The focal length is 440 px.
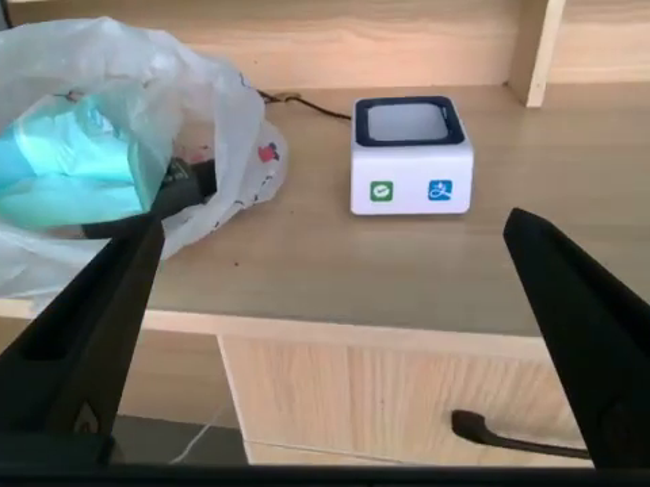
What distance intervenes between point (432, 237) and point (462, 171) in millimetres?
56

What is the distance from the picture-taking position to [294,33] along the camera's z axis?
65.9 cm

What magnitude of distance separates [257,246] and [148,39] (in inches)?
9.86

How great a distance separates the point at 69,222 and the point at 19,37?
191 mm

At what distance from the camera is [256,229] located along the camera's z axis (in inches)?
14.87

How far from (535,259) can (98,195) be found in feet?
0.870

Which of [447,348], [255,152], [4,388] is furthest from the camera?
[255,152]

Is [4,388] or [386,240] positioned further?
[386,240]

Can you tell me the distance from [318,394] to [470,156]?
21.1 centimetres

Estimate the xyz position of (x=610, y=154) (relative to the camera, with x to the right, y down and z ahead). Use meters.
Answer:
(0.286, -0.089, 0.459)

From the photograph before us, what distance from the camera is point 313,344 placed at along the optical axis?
0.936ft

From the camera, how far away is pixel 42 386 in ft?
0.221

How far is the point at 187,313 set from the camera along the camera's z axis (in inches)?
11.83

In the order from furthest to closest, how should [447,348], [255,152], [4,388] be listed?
[255,152] → [447,348] → [4,388]

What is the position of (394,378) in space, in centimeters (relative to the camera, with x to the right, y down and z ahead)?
(4.6, 9.0, 29.7)

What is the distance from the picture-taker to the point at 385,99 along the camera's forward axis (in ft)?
1.382

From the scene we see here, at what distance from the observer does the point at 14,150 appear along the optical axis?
0.904 feet

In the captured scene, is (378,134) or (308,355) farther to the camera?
(378,134)

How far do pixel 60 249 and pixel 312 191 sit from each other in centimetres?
22.1

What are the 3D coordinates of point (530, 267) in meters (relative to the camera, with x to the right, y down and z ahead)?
(0.053, 0.006, 0.117)

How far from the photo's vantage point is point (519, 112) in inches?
22.21

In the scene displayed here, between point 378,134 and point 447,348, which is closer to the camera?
point 447,348

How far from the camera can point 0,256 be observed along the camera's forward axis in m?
0.277
